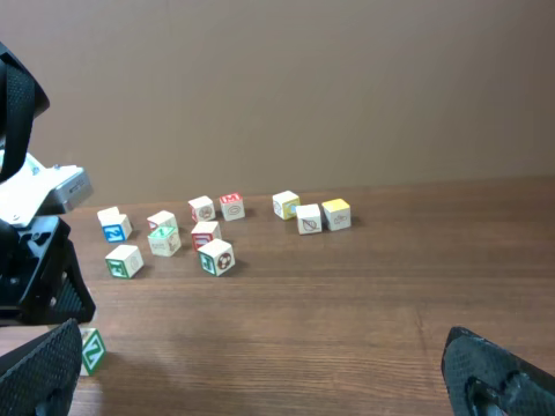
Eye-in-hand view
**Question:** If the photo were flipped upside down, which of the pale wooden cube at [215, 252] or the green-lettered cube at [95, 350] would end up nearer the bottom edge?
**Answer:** the pale wooden cube

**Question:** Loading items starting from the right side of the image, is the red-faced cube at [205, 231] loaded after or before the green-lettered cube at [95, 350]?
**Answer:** before

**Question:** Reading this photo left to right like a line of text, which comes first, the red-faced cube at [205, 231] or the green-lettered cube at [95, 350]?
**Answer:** the green-lettered cube

